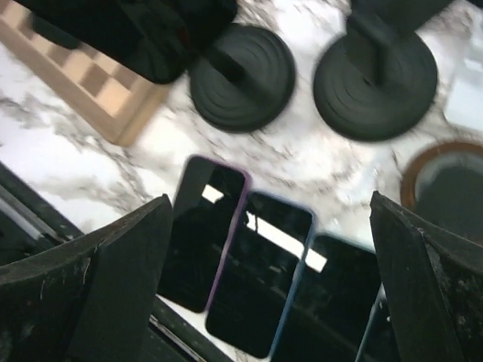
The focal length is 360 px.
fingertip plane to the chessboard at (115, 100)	0.21 m
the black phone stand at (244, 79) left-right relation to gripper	left
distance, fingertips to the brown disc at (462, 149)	0.22 m
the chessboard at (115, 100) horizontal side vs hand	left
